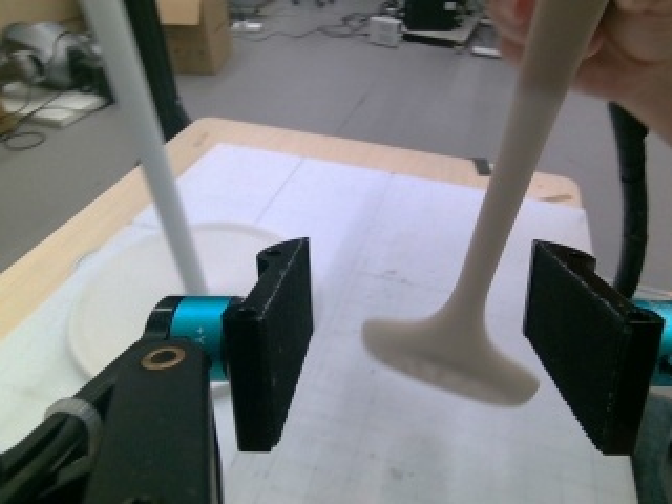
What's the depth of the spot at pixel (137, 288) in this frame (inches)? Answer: Approx. 16.8 in.
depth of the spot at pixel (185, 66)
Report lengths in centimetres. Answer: Approx. 235.8 cm.
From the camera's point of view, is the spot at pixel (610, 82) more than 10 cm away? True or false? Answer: True.
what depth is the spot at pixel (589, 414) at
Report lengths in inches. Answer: Approx. 3.0 in.
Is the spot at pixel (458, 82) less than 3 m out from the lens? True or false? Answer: True.
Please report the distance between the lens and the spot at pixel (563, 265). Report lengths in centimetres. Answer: Approx. 8.5 cm.
